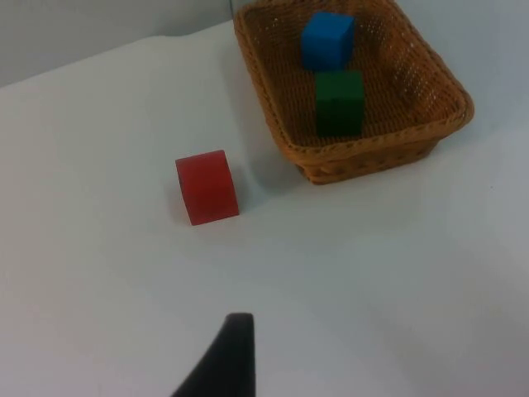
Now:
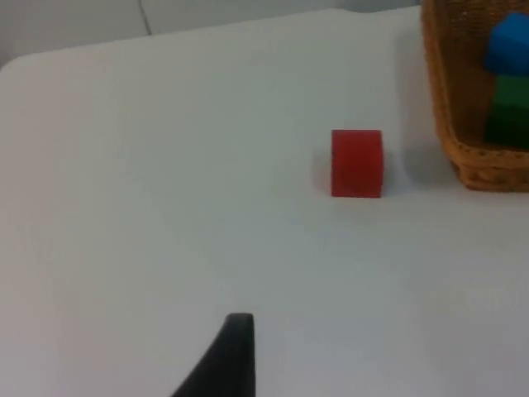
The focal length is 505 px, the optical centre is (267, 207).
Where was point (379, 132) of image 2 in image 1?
[222, 152]
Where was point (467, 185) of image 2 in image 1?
[314, 182]
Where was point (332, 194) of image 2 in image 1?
[192, 224]
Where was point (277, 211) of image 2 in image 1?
[140, 255]
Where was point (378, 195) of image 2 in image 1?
[237, 212]
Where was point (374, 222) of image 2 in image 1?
[239, 239]
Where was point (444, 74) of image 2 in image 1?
[267, 83]
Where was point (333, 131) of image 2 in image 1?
[177, 161]
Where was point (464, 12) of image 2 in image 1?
[273, 20]
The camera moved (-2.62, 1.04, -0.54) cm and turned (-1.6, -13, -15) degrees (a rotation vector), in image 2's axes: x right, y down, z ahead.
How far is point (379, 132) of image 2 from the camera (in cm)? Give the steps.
Match in image 1: (222, 152)
Lens distortion: small
Without the rotation = (222, 152) rotated by (1.6, 13, 15) degrees = (354, 142)
Shift in x = 354 - 379 = -25 px
Pixels from centre = 354 - 267 = 87 px
Depth = (focal length * move right - pixels from centre * move ahead) / shift = (505 * (-2.62) - 87 * (-0.54)) / (-25) = (-1323.1 - (-46.98)) / (-25) = -1276.12 / (-25) = 51.0 cm
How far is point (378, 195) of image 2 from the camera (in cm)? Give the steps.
Match in image 1: (237, 212)
Lens distortion: small
Without the rotation = (237, 212) rotated by (1.6, 13, 15) degrees = (353, 205)
Shift in x = 353 - 378 = -25 px
Pixels from centre = 353 - 267 = 86 px
Depth = (focal length * move right - pixels from centre * move ahead) / shift = (505 * (-2.62) - 86 * (-0.54)) / (-25) = (-1323.1 - (-46.44)) / (-25) = -1276.66 / (-25) = 51.1 cm
